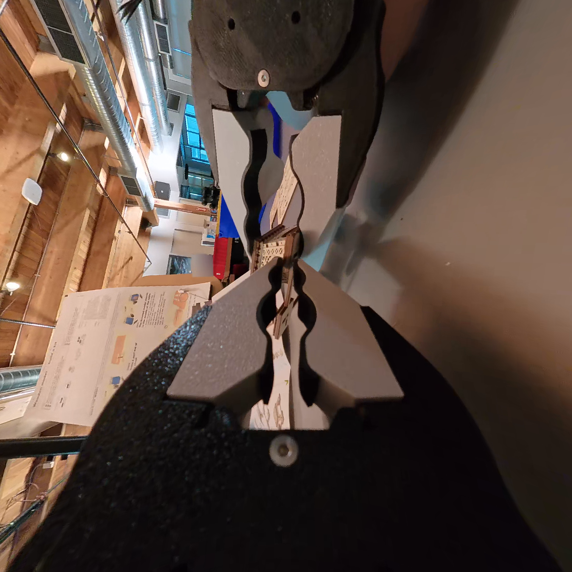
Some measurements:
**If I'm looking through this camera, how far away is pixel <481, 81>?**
about 9.5 cm

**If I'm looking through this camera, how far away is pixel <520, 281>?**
about 7.6 cm

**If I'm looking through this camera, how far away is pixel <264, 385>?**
about 7.2 cm

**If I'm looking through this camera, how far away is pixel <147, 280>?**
about 55.9 cm

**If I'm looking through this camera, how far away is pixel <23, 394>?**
about 289.3 cm

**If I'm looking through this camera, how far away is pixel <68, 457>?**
about 455.6 cm

